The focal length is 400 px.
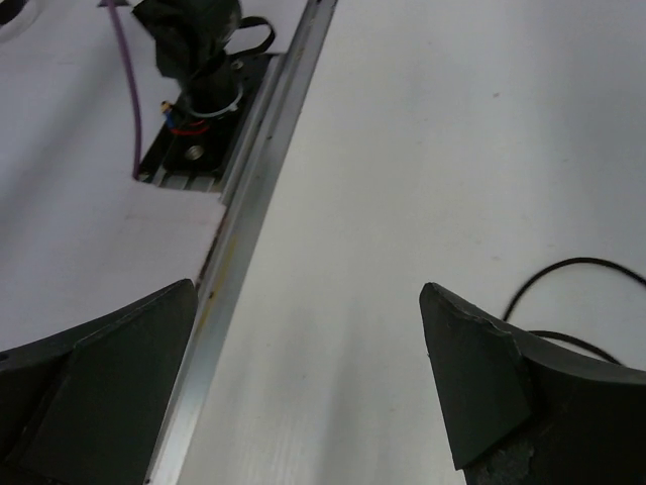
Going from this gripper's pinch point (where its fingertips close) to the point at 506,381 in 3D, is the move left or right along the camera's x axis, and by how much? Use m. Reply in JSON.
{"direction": "right", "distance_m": 0.045}

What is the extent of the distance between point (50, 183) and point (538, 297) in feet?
1.656

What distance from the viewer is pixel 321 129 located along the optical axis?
42.2 cm

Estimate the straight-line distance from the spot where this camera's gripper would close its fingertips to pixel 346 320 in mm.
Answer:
163

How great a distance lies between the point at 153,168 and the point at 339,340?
0.928 feet

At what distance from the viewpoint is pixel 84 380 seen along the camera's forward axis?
0.082 meters

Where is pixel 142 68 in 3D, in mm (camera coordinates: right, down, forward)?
(-248, -247, 538)

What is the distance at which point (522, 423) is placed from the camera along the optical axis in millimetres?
76

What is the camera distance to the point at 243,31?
0.544 m

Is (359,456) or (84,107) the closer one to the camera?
(359,456)

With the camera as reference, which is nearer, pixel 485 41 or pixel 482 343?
pixel 482 343

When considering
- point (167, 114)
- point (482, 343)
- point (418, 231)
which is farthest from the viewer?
point (167, 114)

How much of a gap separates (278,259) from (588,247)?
25.1 centimetres

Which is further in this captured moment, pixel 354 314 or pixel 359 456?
pixel 354 314

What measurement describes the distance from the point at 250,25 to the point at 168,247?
14.20 inches

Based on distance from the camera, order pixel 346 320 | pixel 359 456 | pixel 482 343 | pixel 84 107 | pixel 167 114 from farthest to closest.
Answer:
pixel 84 107, pixel 167 114, pixel 346 320, pixel 359 456, pixel 482 343

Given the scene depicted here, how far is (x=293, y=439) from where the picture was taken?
26.6cm

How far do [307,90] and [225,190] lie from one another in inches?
6.69

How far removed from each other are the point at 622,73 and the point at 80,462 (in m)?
0.529

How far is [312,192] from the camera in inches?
14.89

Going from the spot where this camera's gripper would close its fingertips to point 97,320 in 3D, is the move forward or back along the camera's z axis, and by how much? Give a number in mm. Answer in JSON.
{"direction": "back", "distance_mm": 47}

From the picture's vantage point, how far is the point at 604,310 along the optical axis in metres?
0.280

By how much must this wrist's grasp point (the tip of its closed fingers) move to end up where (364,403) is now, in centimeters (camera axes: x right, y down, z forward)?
(3.5, 9.0, 12.2)

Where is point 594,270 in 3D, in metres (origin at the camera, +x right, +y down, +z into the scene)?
(0.205, 0.017, 0.297)

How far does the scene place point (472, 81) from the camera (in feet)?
1.405

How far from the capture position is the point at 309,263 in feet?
1.107

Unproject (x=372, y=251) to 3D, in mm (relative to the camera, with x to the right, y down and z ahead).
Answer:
(42, 2, 334)
